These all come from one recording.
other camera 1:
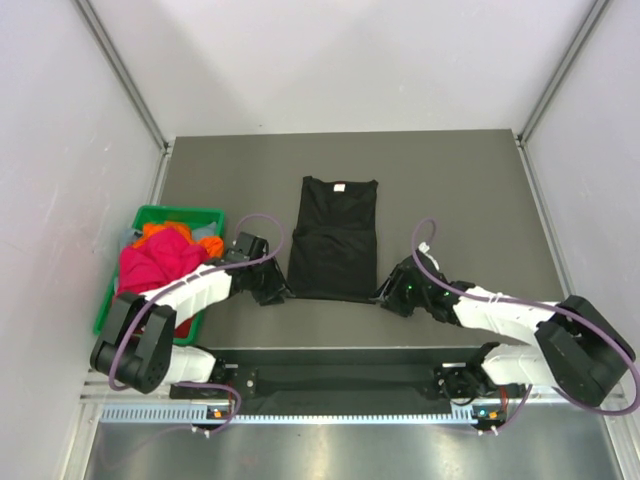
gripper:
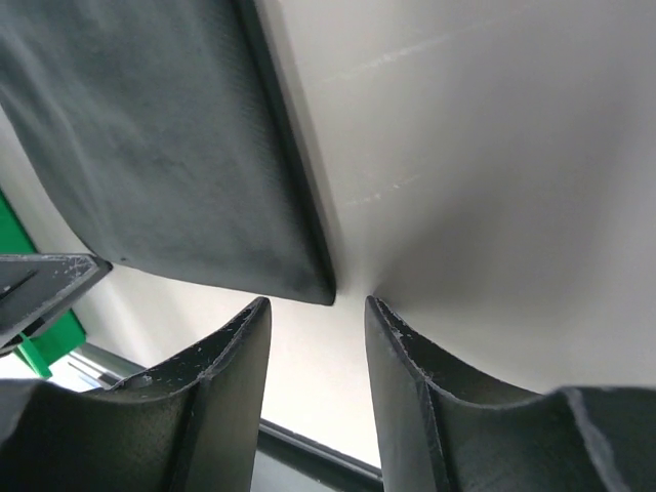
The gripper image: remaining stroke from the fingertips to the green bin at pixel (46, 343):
13 cm
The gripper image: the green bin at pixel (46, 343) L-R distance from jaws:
32 cm to the left
